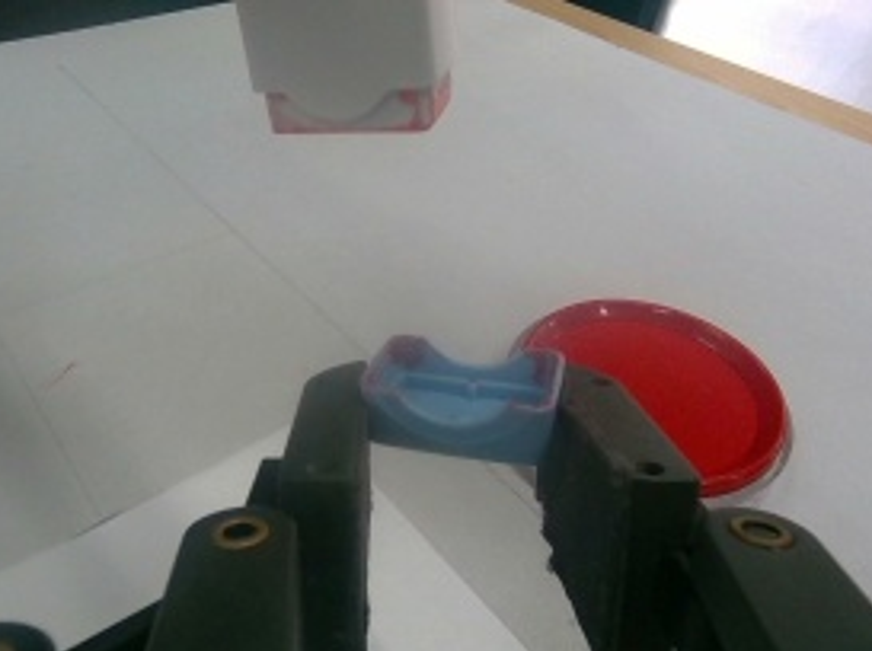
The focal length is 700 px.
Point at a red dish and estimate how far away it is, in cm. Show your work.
Position in the image: (697, 381)
Edges: (582, 304), (776, 464)
Span in the image = √((776 - 582)² + (464 - 304)²) = 251 px
True span ≈ 7.3 cm
Depth = focal length × true span / span in the image = 700 × 7.3 / 251 = 20.4 cm
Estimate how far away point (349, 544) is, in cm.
7.1
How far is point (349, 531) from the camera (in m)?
0.071
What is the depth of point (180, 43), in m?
0.408
